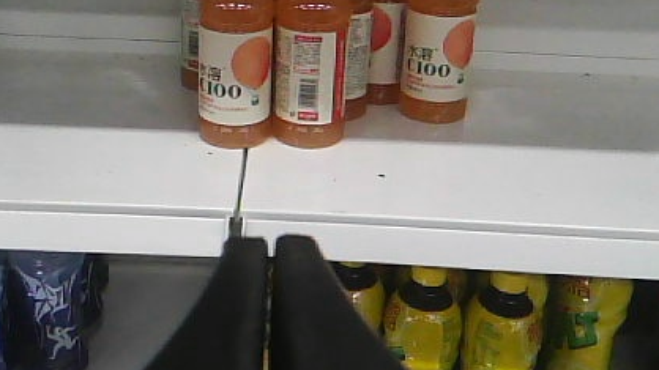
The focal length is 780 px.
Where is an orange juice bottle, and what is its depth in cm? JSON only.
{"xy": [312, 5], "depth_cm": 62.7}
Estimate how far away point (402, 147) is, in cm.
67.6
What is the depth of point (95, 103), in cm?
74.6
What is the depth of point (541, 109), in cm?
76.4
